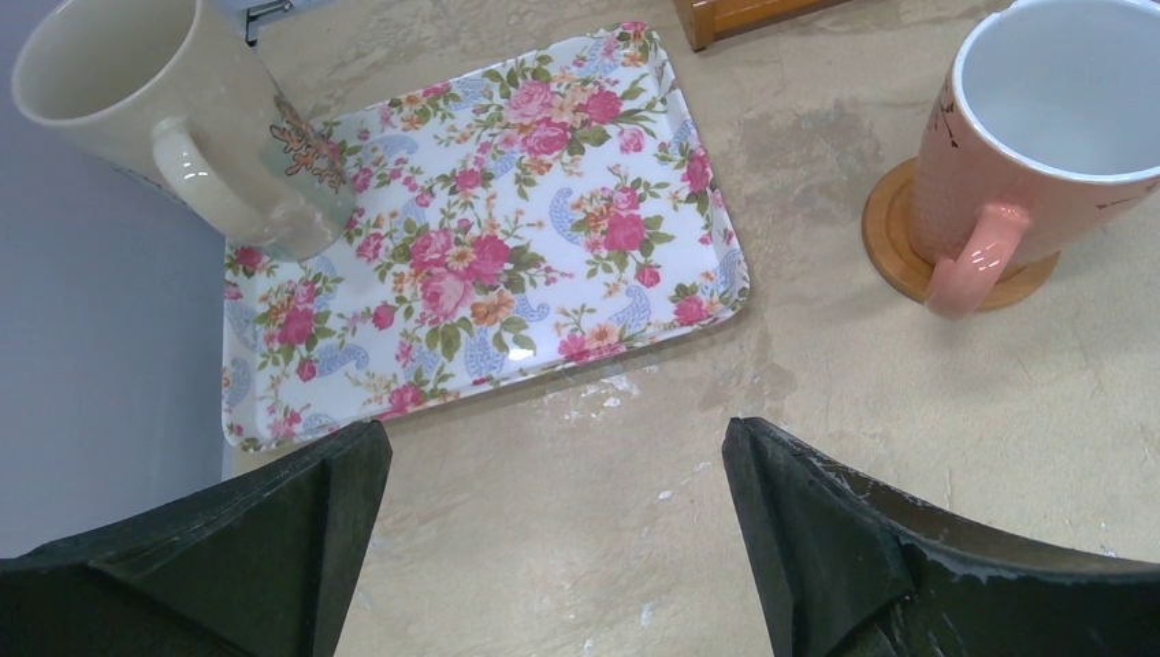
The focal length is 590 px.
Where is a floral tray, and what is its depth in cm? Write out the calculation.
Pixel: (479, 233)
Edge pixels: (225, 306), (709, 162)
Apparent span = sqrt((709 - 225)**2 + (306 - 162)**2) = 505 px
Real span ~ 29.7 cm
Depth = focal length * real span / apparent span = 590 * 29.7 / 505 = 34.7 cm
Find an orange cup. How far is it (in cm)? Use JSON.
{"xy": [1040, 138], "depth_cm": 25.0}
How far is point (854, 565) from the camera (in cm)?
8.3
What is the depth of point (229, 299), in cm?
35.2
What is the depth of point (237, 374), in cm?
33.7
